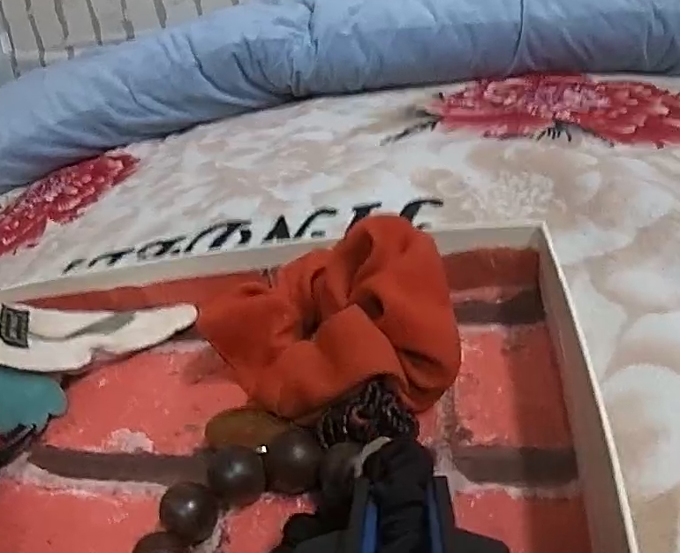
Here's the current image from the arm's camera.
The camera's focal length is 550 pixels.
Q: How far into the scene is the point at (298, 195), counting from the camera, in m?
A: 0.370 meters
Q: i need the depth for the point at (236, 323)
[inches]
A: 8.1 inches
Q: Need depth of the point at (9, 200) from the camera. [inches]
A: 26.8 inches
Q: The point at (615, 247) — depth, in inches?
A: 9.3 inches
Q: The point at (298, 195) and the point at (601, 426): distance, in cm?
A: 27.9 centimeters
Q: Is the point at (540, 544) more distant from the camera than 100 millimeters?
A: yep
